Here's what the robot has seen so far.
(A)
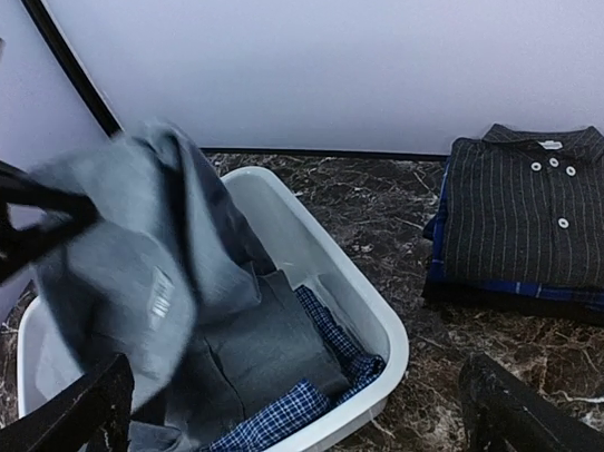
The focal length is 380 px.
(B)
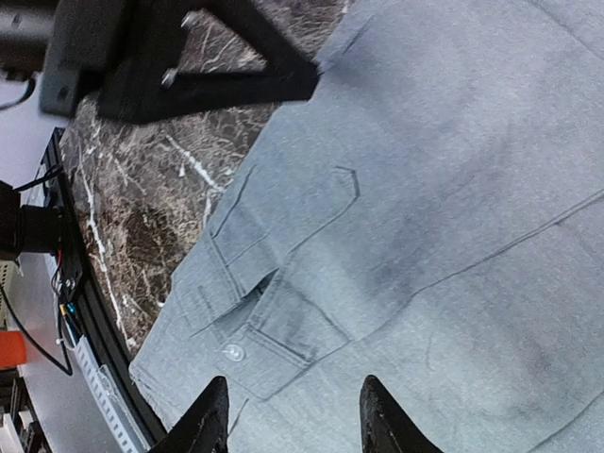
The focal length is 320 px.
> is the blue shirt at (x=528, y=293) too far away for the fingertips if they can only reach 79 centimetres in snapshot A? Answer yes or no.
No.
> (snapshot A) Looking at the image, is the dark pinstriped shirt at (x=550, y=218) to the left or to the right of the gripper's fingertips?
Right.
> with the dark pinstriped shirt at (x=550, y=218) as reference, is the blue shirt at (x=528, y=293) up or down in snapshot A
Down.
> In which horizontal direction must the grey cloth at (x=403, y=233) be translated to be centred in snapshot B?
Left.
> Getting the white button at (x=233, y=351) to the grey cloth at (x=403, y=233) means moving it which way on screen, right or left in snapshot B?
Right.
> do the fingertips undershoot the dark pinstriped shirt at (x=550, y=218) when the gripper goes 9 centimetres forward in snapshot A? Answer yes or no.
Yes.
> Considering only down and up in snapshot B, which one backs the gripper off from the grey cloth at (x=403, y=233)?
Down.
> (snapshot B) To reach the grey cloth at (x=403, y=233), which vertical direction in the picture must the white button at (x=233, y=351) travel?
Up.
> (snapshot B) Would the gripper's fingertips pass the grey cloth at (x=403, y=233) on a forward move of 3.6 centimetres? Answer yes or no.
No.
